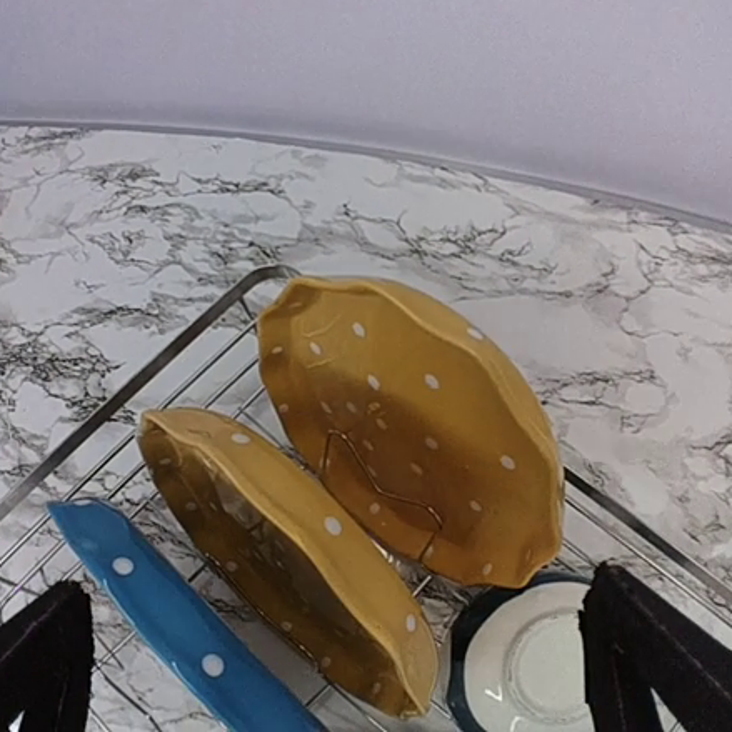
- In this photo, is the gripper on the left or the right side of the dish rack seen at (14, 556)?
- Right.
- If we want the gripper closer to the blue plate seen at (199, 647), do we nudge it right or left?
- Left.
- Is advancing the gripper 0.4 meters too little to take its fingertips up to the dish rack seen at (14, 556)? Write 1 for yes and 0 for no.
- 0
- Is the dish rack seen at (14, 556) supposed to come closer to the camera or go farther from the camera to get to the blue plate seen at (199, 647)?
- Closer.
